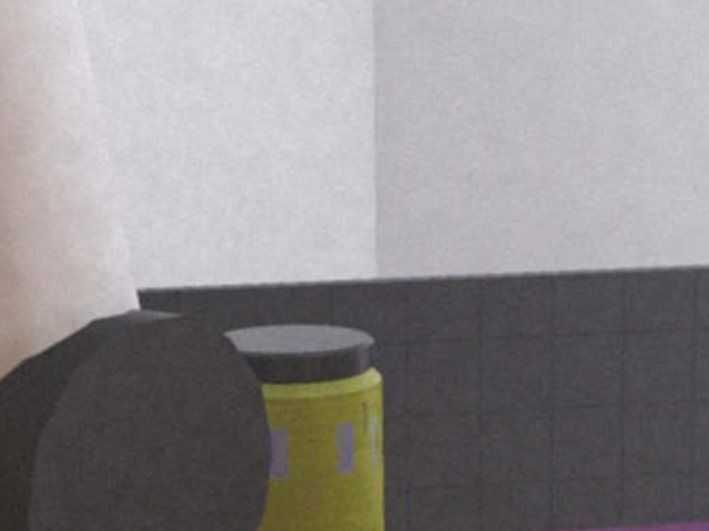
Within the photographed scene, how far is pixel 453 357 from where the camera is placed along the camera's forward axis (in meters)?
0.994

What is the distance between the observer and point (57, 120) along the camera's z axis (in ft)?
1.175

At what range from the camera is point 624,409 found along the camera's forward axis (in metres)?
1.023

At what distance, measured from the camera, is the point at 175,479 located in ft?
1.244

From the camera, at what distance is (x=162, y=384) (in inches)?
14.69

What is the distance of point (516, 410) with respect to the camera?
1.008 meters
